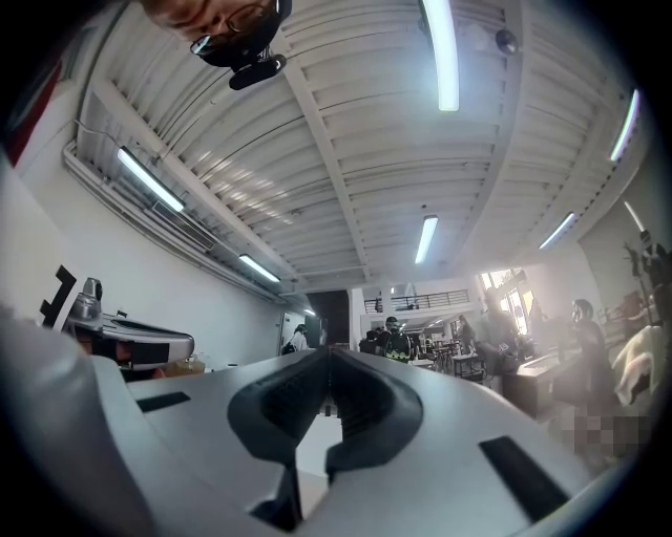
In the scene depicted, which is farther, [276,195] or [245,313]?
[245,313]

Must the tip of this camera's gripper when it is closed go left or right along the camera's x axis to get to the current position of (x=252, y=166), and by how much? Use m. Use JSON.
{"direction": "left", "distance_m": 0.896}

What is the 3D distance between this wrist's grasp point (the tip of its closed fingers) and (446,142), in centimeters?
206.1

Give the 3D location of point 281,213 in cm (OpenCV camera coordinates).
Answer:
(-73.6, -83.7, 212.5)

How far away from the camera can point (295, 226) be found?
7.761 ft

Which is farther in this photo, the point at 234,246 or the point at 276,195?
the point at 234,246

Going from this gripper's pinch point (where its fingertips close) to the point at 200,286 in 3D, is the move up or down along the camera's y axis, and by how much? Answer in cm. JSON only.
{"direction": "down", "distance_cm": 25.8}

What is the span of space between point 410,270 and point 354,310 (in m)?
1.78

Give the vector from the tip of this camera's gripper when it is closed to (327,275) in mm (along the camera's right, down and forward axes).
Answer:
(-153, 34, 3850)

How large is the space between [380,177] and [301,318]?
5.42 m

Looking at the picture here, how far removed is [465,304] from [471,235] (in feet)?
17.07

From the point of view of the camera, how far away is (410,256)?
304.5 cm

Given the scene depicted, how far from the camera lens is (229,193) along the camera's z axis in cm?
175.6

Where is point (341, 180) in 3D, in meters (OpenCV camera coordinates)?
(0.089, -0.976, 1.554)

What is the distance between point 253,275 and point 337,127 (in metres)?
3.68

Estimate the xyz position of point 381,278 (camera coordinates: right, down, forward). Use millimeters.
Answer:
(1186, 163, 3789)

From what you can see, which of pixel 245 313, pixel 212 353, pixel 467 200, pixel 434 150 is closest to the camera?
pixel 434 150

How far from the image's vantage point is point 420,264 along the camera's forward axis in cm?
333.6

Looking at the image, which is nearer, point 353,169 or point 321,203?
point 353,169

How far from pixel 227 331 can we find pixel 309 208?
3.33 meters

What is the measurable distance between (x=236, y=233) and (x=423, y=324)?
7153mm

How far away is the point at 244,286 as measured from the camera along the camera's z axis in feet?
12.11

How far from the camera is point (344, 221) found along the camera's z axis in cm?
227.6

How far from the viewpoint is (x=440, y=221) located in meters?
2.13

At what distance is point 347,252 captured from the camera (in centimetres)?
298.4

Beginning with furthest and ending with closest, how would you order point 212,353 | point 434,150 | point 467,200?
point 212,353 → point 467,200 → point 434,150

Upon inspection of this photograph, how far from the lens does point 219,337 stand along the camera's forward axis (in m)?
2.95
